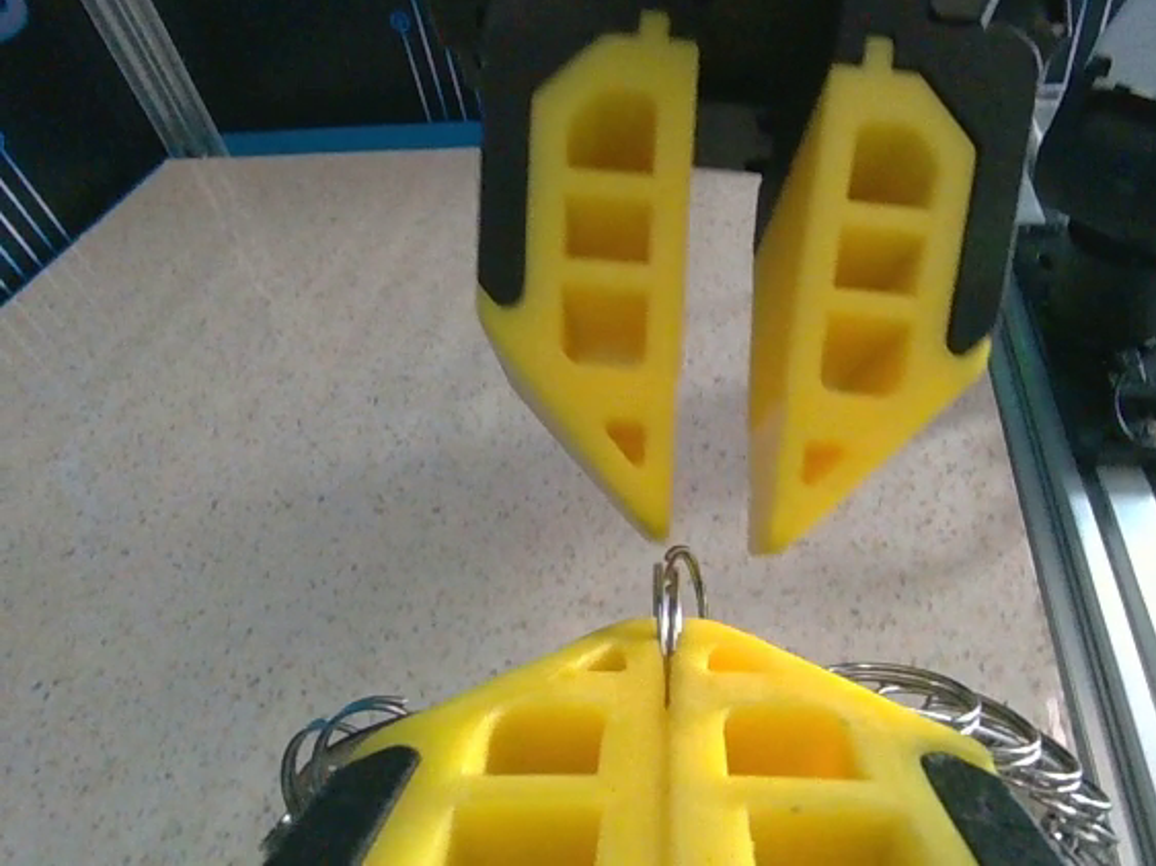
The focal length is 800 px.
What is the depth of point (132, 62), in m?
0.730
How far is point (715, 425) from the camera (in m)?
0.435
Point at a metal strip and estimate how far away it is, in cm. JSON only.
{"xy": [175, 95], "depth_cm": 76.2}
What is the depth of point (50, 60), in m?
0.666
